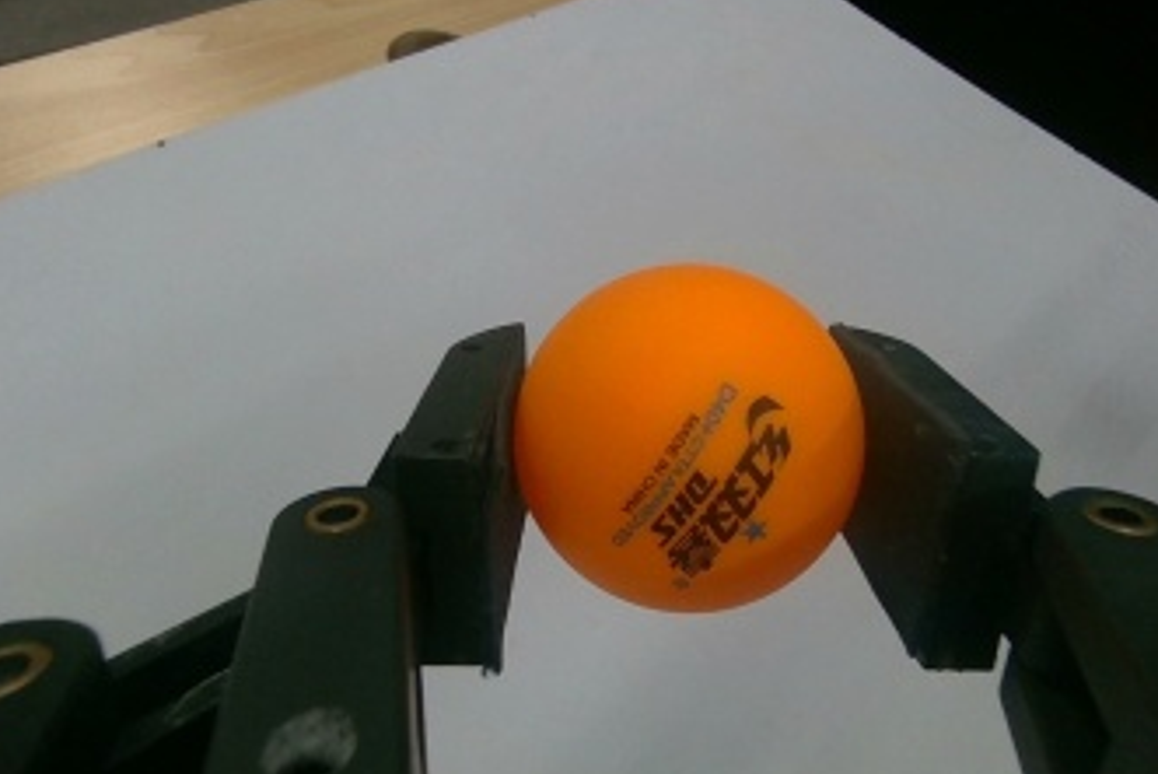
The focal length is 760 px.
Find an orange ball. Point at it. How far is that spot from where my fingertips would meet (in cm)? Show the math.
Where the fingertips would meet: at (665, 391), depth ≈ 11.2 cm
Orange ball: at (687, 404), depth ≈ 8.1 cm
Ahead = object depth - fingertip depth = 8.1 - 11.2 = -3.1 cm
Right of the fingertips ≈ 0.0 cm
Down from the fingertips ≈ 0.1 cm
Straight-line distance = √(ahead² + right² + down²) = √((-3.1)² + 0.0² + 0.1²) = 3.1 cm
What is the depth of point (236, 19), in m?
0.387
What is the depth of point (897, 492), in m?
0.085
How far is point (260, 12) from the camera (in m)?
0.395
